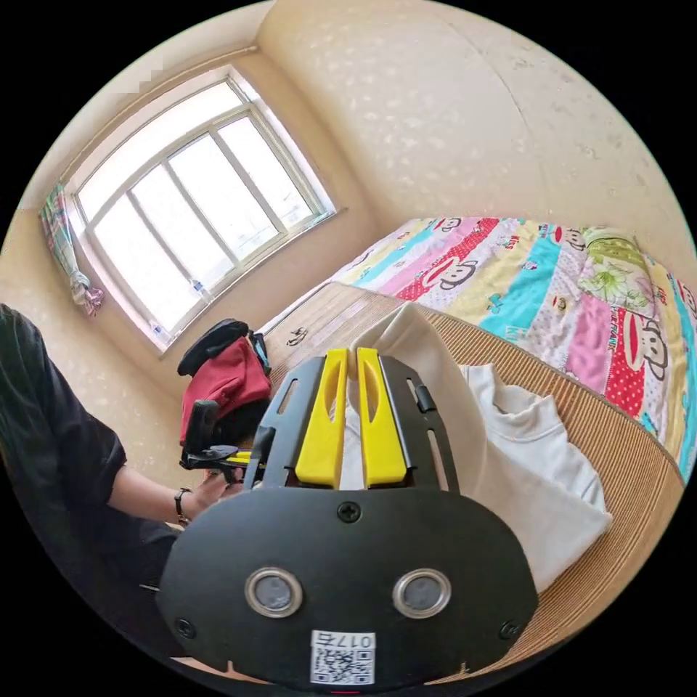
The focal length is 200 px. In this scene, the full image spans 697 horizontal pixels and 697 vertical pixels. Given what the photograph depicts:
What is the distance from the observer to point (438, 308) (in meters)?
0.582

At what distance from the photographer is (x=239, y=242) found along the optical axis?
4.880ft

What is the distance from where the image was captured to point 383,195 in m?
1.369

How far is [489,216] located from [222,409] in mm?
1549

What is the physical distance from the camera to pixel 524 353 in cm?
35.3

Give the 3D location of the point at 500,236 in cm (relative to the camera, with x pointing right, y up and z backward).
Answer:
(70.7, 53.8, -68.1)

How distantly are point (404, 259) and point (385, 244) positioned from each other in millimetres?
354

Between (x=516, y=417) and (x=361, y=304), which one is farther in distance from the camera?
(x=361, y=304)

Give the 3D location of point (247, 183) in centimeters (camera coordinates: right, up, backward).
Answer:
(-87.6, 150.2, -128.9)

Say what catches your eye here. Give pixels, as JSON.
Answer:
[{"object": "shirt", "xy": [537, 465]}, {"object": "window", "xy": [181, 210]}, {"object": "cuff", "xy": [406, 341]}, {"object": "mat", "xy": [624, 450]}]

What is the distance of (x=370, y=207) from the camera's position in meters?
1.594

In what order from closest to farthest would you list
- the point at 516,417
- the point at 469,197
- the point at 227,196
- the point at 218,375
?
the point at 516,417 → the point at 218,375 → the point at 469,197 → the point at 227,196

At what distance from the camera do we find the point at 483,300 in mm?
514

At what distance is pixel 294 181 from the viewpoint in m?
1.449

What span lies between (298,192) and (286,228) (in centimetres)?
38.1

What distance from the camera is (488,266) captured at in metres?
0.599

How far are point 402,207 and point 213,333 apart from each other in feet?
5.179

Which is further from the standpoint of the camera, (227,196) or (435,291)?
(227,196)
